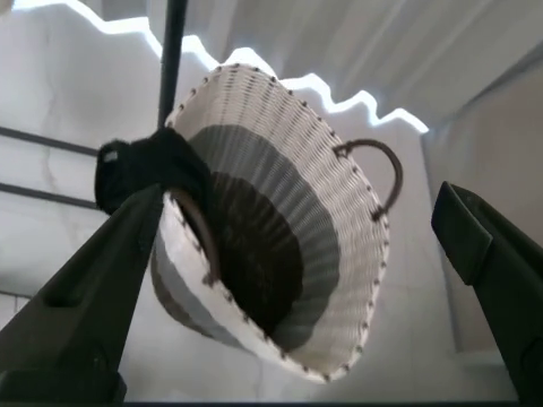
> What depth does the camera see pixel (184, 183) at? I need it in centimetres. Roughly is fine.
47 cm.
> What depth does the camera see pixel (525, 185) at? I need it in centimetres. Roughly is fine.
101 cm.
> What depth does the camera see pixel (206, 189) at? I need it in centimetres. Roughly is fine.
50 cm.
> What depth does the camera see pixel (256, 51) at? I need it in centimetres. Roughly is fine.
119 cm.
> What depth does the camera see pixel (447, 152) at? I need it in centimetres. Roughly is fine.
128 cm.
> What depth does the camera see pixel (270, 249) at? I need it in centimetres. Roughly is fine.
86 cm.
